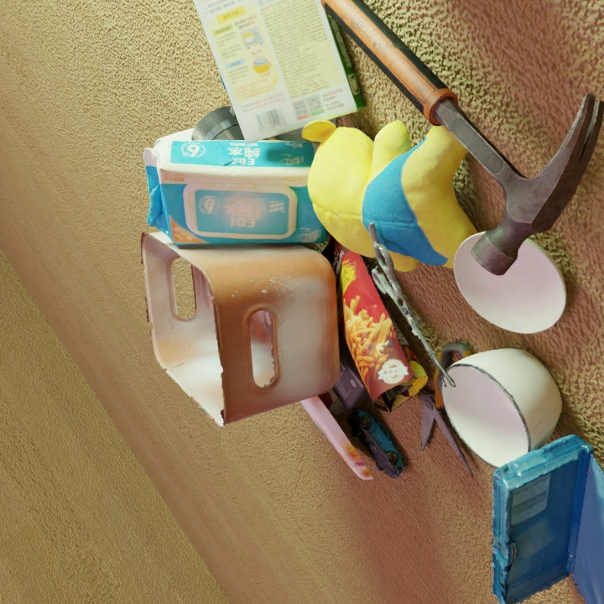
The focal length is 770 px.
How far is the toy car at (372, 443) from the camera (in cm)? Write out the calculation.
Endpoints: (353, 411), (401, 473)
True span ~ 10.6 cm
Span in pixels = sqrt((401 - 353)**2 + (473 - 411)**2) = 78 px
Depth = focal length * true span / span in pixels = 770 * 10.6 / 78 = 104.6 cm
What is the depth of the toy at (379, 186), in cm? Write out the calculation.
Endpoints: (308, 195), (456, 195)
True span ~ 14.0 cm
Span in pixels = 456 - 308 = 148 px
Depth = focal length * true span / span in pixels = 770 * 14.0 / 148 = 72.8 cm
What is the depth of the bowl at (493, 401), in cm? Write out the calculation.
Endpoints: (476, 353), (524, 454)
True span ~ 10.6 cm
Span in pixels = sqrt((524 - 476)**2 + (454 - 353)**2) = 112 px
Depth = focal length * true span / span in pixels = 770 * 10.6 / 112 = 72.9 cm
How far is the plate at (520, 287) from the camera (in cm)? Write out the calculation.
Endpoints: (455, 282), (564, 282)
True span ~ 9.3 cm
Span in pixels = 564 - 455 = 109 px
Depth = focal length * true span / span in pixels = 770 * 9.3 / 109 = 65.7 cm
